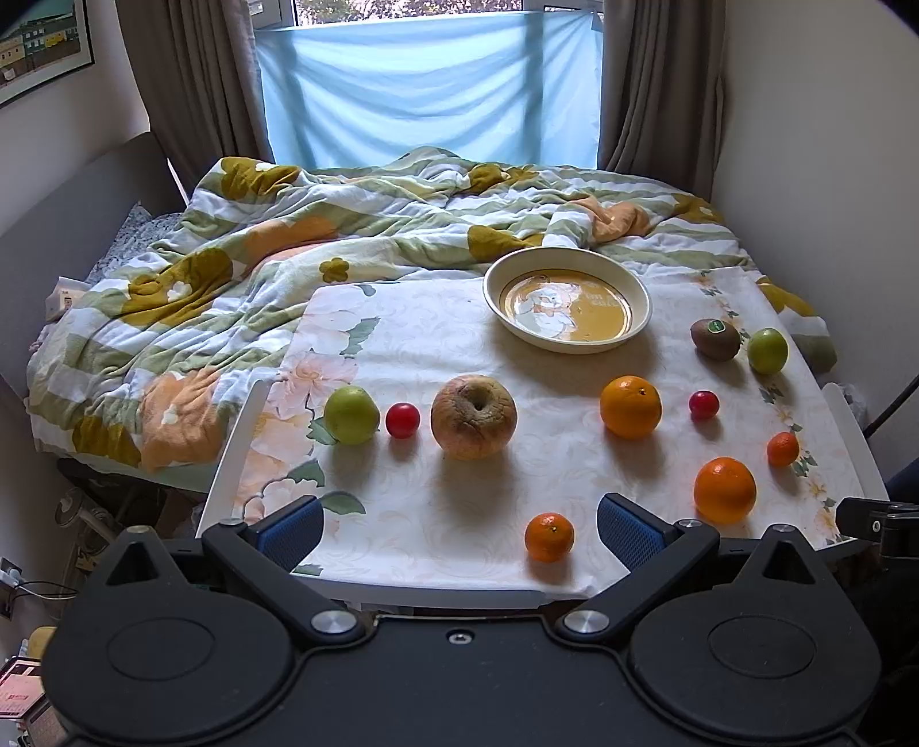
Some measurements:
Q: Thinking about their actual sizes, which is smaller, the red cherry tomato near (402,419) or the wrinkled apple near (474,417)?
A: The red cherry tomato
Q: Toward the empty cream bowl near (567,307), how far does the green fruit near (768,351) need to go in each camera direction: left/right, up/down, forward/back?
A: 22.1 centimeters left, 5.4 centimeters up, 9.5 centimeters forward
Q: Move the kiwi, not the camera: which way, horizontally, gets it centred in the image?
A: Left
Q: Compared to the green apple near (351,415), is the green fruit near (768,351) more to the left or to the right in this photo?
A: Right
